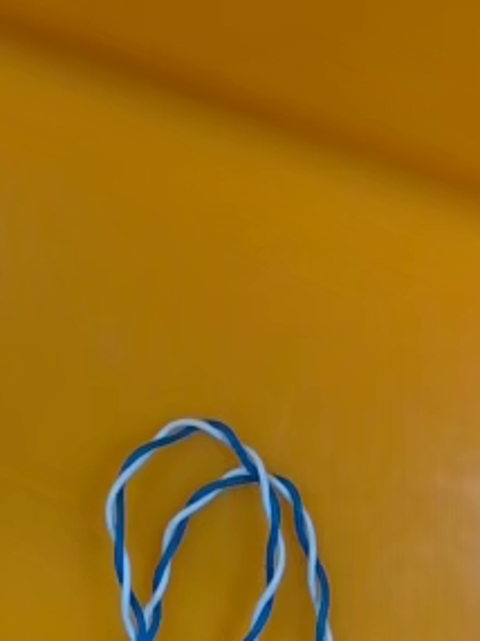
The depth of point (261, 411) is 13.3 centimetres.
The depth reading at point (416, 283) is 13.7 centimetres.
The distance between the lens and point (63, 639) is 12.6 centimetres.
